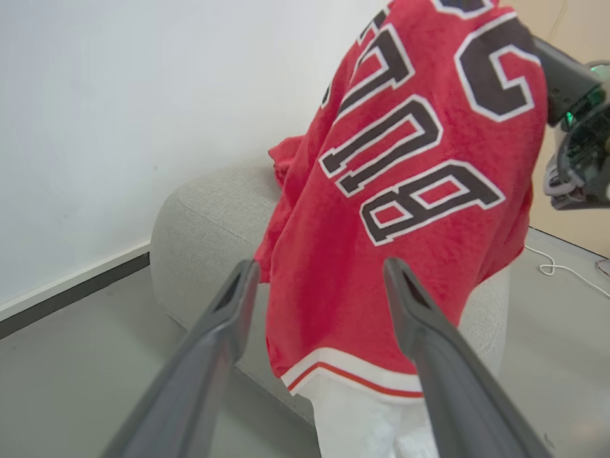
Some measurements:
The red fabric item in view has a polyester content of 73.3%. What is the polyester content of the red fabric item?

73.3% polyester

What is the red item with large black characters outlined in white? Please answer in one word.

Jersey

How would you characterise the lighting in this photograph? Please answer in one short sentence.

The scene is brightly and fairly evenly lit.

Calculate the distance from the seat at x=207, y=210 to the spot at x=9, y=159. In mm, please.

331

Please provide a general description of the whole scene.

A red jersey with black lettering outlined in white is held up in front of a rounded grey upholstered seat. Two dark gripper fingers extend into the foreground, and part of another robotic device appears at the upper right. A plain white wall and a smooth grey floor form the background.

